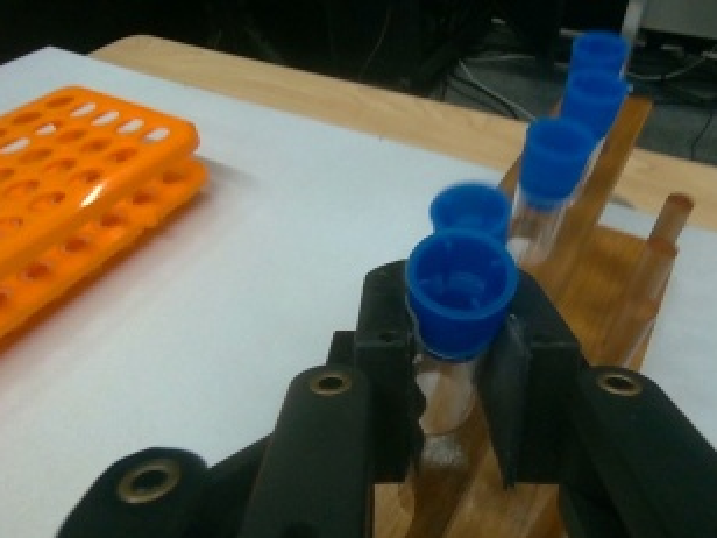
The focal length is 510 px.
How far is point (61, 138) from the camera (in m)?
0.29
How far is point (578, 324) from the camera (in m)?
0.22
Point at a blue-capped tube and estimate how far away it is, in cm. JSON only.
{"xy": [562, 143], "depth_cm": 12.5}
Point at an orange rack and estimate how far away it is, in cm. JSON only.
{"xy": [45, 189], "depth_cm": 25.3}
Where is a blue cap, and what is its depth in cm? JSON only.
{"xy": [462, 275], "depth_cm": 8.5}
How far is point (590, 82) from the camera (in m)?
0.14
